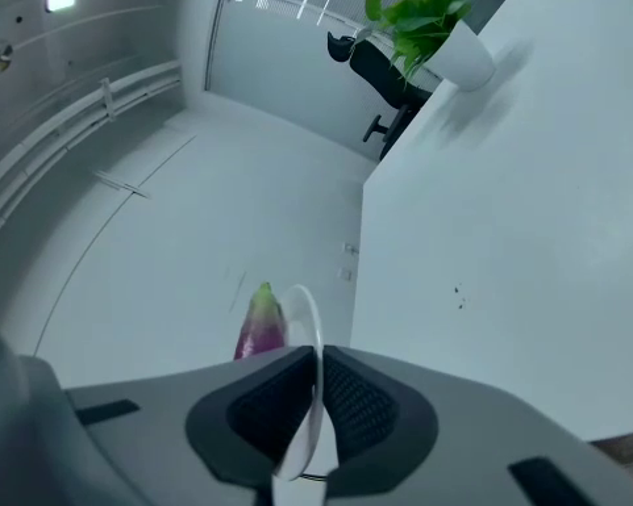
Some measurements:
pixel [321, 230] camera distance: 164.8 centimetres
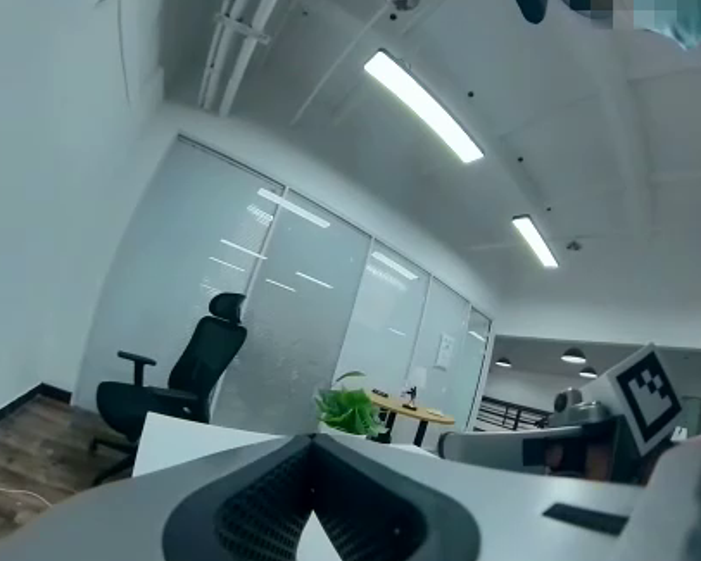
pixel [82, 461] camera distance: 73.2 centimetres
